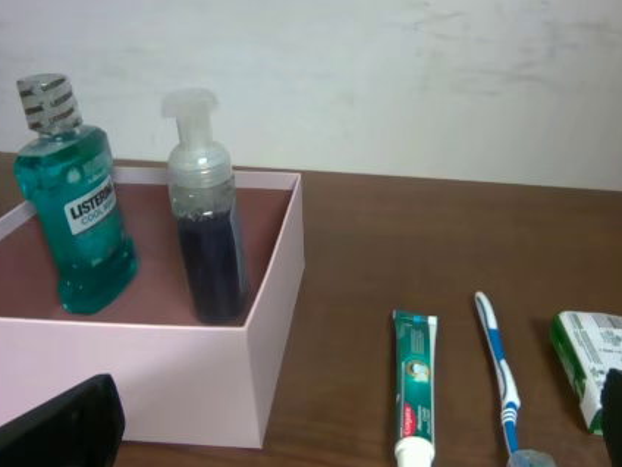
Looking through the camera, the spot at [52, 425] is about 78 mm away.
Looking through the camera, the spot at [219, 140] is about 648 mm away.
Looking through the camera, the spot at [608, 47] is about 496 mm away.
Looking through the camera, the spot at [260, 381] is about 272 mm away.
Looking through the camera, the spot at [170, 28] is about 586 mm away.
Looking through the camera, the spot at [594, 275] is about 419 mm away.
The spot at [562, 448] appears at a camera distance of 271 mm.
